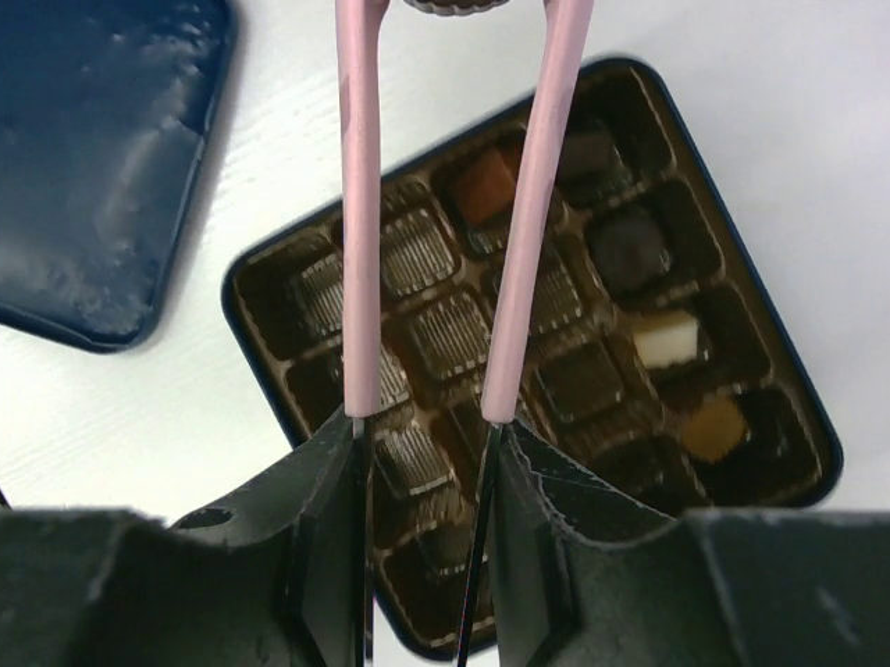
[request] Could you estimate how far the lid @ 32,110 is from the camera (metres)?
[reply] I'd estimate 0.287 metres.
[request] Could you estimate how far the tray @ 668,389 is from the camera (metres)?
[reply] I'd estimate 0.244 metres.
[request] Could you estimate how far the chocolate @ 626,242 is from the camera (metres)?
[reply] I'd estimate 0.236 metres.
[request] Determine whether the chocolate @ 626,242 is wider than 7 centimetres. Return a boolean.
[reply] false
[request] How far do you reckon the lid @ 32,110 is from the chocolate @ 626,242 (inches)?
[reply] Looks like 11.2 inches.
